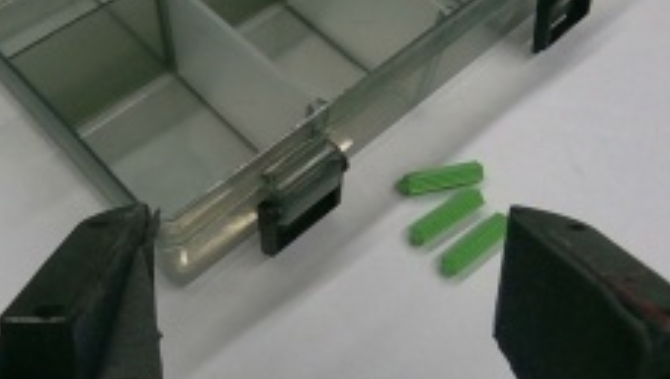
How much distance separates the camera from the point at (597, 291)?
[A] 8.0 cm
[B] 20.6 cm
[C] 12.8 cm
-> A
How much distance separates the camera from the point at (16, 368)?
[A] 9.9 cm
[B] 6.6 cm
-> B
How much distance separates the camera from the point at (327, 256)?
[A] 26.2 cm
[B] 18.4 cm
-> B
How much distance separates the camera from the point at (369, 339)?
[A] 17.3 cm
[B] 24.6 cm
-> A
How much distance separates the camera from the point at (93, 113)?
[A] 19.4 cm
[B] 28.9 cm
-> A
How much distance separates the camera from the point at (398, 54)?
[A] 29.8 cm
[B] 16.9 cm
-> B
